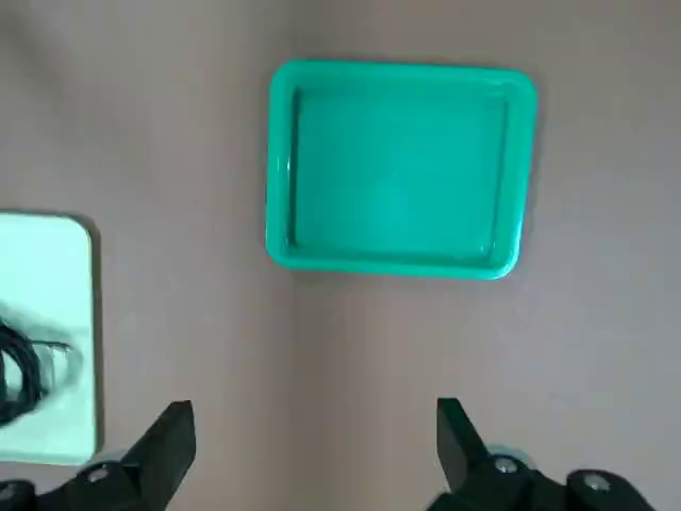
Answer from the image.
With respect to the fingers, the green tray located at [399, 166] is located on the right.
The up/down move of the end effector in its own frame that lines it up with the green tray is 13 cm up.
The forward distance from the fingertips along the gripper's axis to the green tray is 41 cm.
